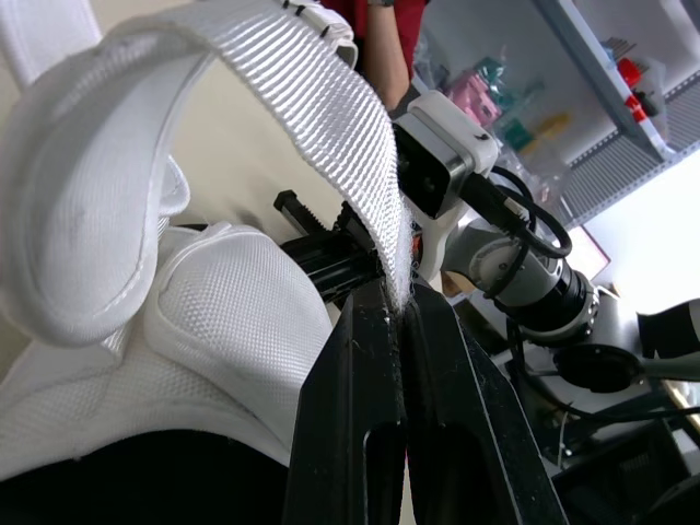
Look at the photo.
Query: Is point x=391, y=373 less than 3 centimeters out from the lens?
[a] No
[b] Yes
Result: a
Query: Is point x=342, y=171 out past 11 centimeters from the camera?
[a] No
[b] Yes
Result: a
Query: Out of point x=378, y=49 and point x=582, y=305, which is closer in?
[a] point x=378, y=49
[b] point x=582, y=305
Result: b
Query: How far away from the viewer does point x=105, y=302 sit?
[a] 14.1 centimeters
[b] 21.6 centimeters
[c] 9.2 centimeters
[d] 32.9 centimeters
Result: c
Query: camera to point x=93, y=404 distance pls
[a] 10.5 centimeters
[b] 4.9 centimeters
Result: a
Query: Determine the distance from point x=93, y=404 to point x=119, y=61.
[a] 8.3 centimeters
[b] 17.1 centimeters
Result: a
